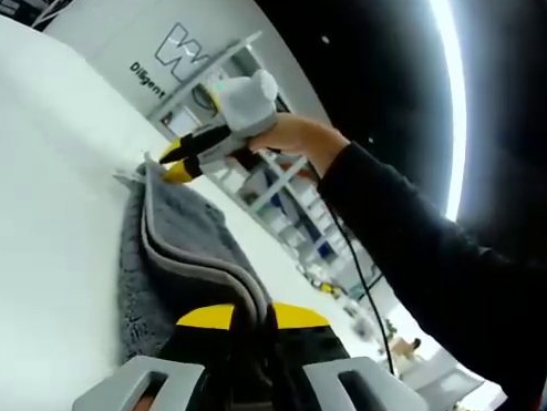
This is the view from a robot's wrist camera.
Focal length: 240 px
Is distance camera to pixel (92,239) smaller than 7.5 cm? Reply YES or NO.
NO
